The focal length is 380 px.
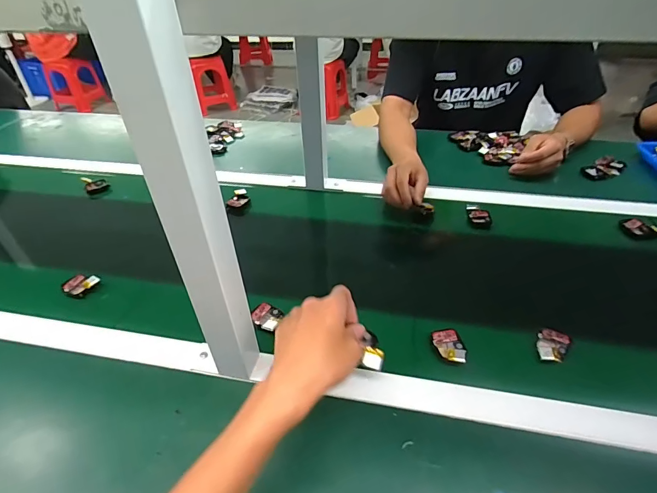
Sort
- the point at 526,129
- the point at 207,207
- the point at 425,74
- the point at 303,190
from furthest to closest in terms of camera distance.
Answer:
1. the point at 526,129
2. the point at 425,74
3. the point at 303,190
4. the point at 207,207

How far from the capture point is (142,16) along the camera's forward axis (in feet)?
0.73

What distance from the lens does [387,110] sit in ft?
2.98

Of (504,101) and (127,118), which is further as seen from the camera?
(504,101)

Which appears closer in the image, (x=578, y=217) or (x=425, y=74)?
(x=578, y=217)

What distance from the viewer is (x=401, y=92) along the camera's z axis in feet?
3.25

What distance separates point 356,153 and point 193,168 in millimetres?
619

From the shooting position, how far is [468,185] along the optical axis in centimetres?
90.3

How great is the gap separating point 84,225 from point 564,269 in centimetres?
139.8

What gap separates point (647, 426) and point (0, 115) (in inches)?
66.59

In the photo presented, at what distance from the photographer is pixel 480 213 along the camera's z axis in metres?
0.70

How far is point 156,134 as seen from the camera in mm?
271

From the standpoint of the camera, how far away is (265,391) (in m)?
0.32

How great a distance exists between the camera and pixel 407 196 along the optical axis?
0.68 m

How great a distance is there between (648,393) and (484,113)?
0.77 metres

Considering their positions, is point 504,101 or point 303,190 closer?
point 303,190

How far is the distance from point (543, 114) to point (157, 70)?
7.803 ft

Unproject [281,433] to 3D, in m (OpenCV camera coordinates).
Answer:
(-0.036, 0.143, 0.294)

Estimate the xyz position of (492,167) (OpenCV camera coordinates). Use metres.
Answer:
(0.364, -0.176, 0.855)

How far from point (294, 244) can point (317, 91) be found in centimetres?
35.8

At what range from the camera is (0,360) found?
108.9 cm

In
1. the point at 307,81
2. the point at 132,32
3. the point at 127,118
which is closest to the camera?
the point at 132,32

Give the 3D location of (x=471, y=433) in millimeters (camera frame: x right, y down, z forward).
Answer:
(152, 198, 408)
